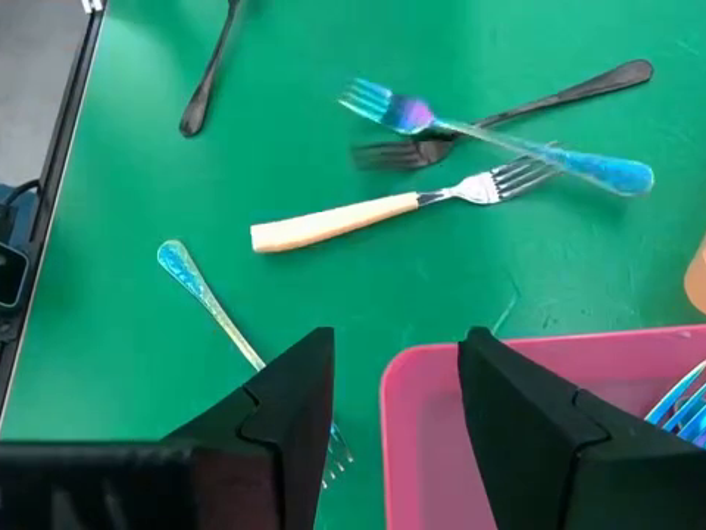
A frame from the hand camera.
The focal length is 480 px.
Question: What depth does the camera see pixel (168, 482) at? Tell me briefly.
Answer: The camera is 35 mm from pixel (168, 482).

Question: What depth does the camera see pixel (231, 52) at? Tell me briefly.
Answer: The camera is 420 mm from pixel (231, 52).

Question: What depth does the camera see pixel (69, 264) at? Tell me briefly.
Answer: The camera is 361 mm from pixel (69, 264).

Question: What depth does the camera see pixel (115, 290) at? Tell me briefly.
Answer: The camera is 341 mm from pixel (115, 290).

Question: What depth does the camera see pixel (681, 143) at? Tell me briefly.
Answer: The camera is 291 mm from pixel (681, 143).

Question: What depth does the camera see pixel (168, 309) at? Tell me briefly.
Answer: The camera is 324 mm from pixel (168, 309).

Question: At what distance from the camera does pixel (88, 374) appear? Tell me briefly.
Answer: Close to 317 mm.

